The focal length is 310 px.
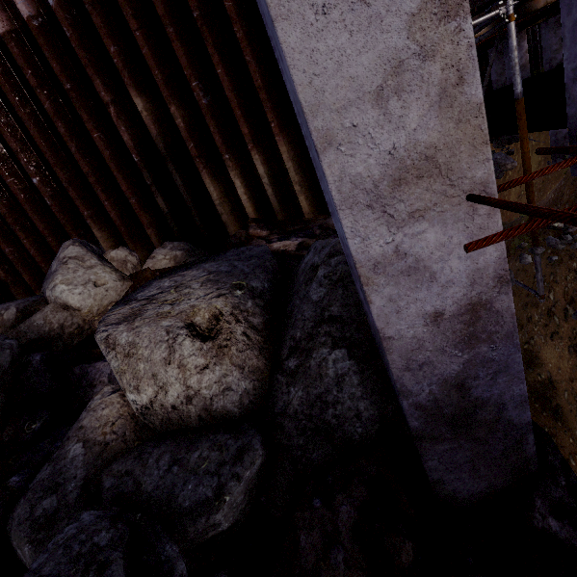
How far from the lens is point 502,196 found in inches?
194

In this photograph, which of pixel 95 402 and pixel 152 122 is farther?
pixel 152 122

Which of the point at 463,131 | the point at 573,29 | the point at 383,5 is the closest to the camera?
the point at 383,5

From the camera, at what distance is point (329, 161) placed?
3.92ft

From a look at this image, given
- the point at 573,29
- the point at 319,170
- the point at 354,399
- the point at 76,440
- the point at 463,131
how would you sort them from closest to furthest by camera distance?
the point at 463,131, the point at 319,170, the point at 354,399, the point at 76,440, the point at 573,29

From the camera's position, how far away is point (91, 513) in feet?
5.91

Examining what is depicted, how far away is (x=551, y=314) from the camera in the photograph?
3.14 m

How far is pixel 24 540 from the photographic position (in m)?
2.04

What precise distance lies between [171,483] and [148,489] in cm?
16

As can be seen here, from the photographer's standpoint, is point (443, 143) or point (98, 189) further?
point (98, 189)

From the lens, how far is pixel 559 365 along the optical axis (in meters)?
2.65

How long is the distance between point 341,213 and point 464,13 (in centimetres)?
74

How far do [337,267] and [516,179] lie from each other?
148cm

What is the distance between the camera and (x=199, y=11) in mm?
4715

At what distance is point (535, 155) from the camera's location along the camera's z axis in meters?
8.90

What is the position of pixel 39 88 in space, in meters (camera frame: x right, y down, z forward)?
(-4.23, -3.39, 5.13)

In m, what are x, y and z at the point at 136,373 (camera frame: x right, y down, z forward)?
(-1.20, 0.67, 2.40)

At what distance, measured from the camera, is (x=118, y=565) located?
1.53 m

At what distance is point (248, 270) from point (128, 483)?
223 centimetres

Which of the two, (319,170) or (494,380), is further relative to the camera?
(494,380)

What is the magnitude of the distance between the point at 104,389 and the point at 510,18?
5.91m

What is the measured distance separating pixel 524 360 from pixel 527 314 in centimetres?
68

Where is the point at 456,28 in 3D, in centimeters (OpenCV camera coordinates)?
(56, -86, 103)
